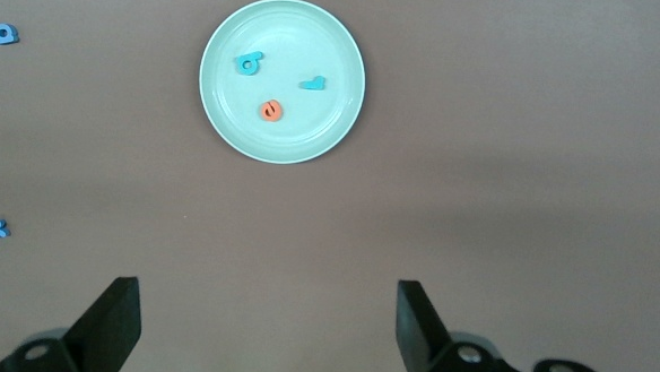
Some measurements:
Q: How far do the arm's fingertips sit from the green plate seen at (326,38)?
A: 16.0 in
